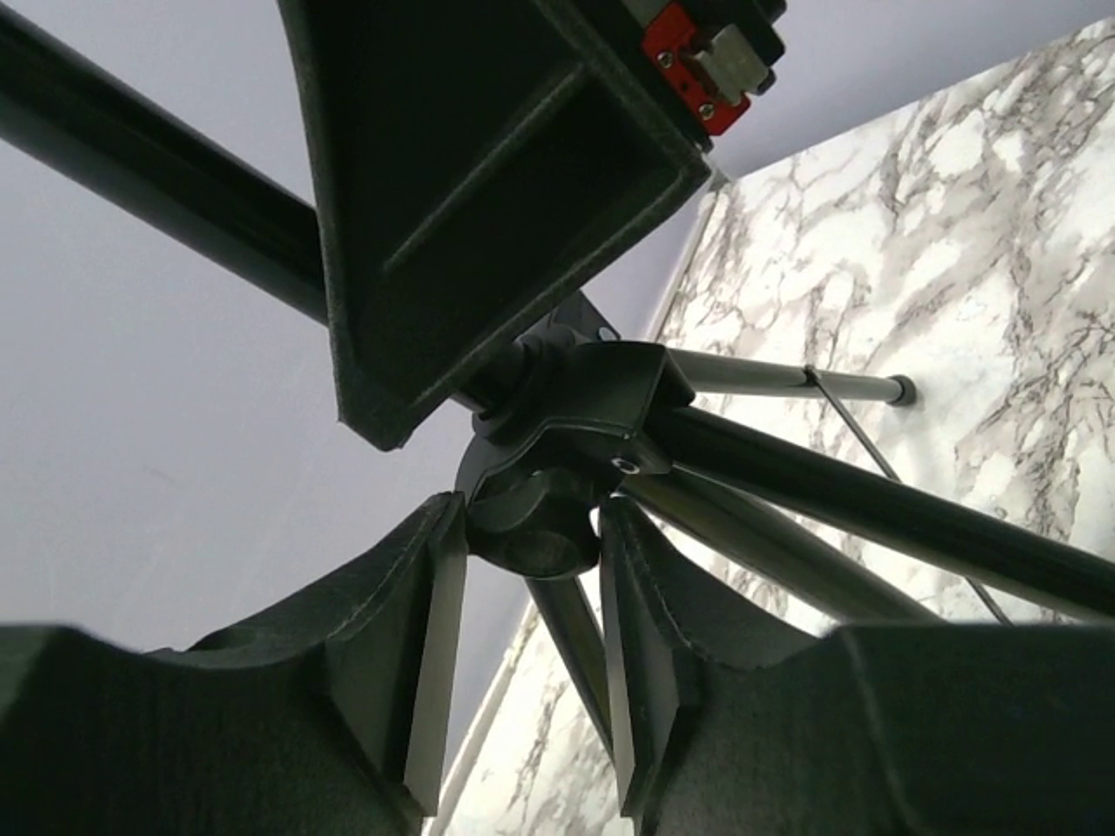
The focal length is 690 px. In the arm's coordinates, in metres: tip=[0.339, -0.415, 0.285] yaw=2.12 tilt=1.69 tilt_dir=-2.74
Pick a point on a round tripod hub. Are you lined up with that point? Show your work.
Round tripod hub: pixel (549, 479)
Where the gripper would land if it went straight down: (532, 513)
Error right in the picture ≈ 0.015 m
Error up in the picture ≈ -0.008 m (as if seen from straight overhead; perspective puts the point's pixel above the landing spot)
Picture right, in the arm's axes = (cos(yaw), sin(yaw)) = (cos(2.12), sin(2.12)) = (-0.522, 0.853)
Picture up, in the arm's axes = (-sin(yaw), cos(yaw)) = (-0.853, -0.522)
Move = error right * picture right + error up * picture up = 0.015 * (-0.522, 0.853) + (-0.008) * (-0.853, -0.522) = (-0.001, 0.017) m
Goal = tip + move = (0.339, -0.415) + (-0.001, 0.017) = (0.338, -0.398) m
Length of the move = sqrt((-0.001)^2 + 0.017^2) = 0.017 m
Lined up (within 0.02 m)? 0.017 < 0.02, so yes
